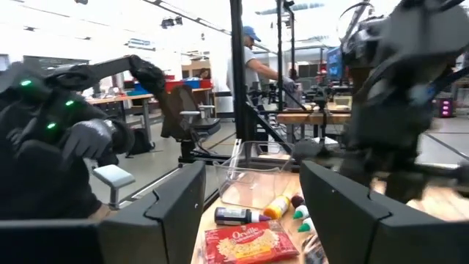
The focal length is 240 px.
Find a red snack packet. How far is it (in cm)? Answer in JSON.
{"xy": [254, 243], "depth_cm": 43.9}
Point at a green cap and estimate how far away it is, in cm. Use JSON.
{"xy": [305, 228], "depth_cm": 46.5}
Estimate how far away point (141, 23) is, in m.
5.024
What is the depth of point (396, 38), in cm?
22.1
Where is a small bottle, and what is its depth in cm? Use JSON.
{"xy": [229, 216], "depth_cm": 50.9}
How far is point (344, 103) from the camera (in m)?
2.165
